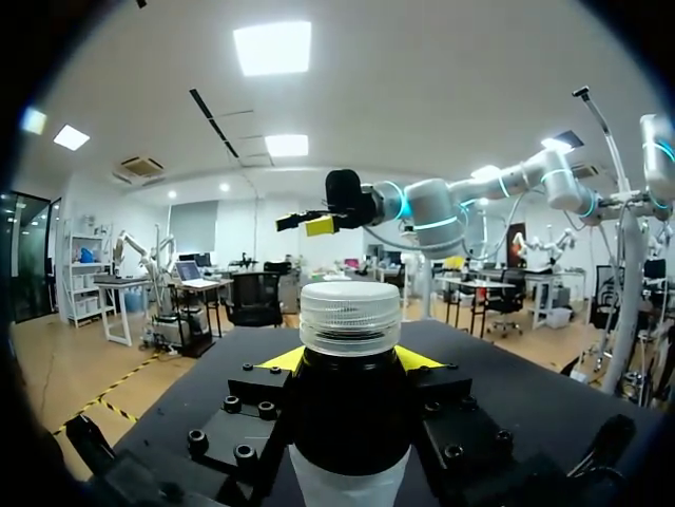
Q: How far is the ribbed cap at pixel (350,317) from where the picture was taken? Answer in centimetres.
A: Approximately 9 cm.
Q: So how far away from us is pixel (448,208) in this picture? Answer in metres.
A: Approximately 0.42 m.
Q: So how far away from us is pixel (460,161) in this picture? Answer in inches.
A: I'd estimate 105 in.
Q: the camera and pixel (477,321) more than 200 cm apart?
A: yep
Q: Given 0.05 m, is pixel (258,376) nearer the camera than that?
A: nope
